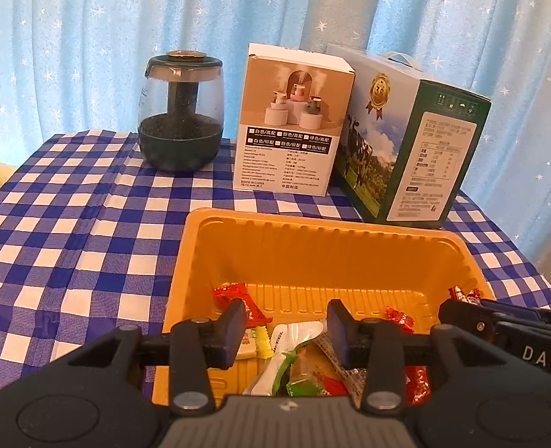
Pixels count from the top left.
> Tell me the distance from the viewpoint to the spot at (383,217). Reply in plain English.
From the viewpoint of this photo, the spot at (383,217) is 15.9in away.
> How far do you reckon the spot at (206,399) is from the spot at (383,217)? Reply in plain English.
The straight-line distance between the spot at (206,399) and the spot at (383,217) is 14.9in.
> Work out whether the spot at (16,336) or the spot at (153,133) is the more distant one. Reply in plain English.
Of the spot at (16,336) and the spot at (153,133), the one sitting further away is the spot at (153,133).
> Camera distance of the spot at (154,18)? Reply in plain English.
From where the picture was taken, the spot at (154,18) is about 22.5in away.
